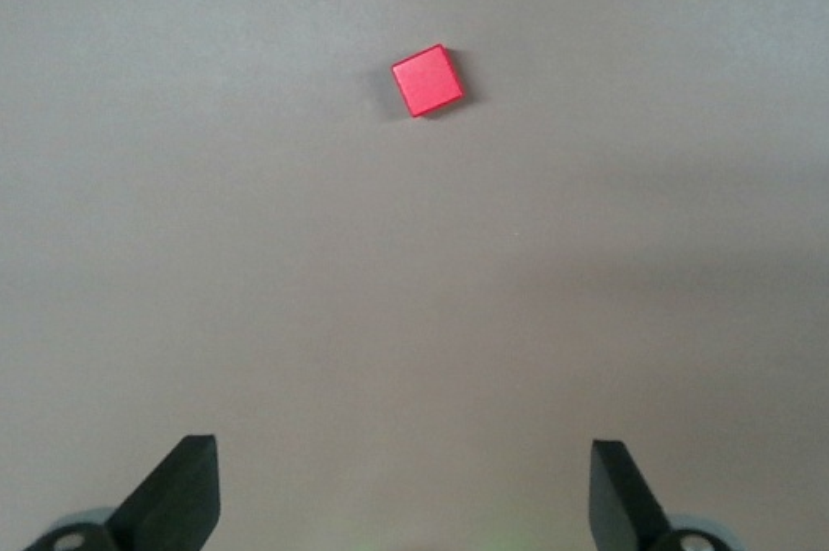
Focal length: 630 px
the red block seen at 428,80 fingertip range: 17.0 in.
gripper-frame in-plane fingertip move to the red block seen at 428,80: 0.2 in to the left, then 6.5 in up.
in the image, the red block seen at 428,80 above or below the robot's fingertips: Above.
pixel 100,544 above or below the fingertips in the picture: Below.
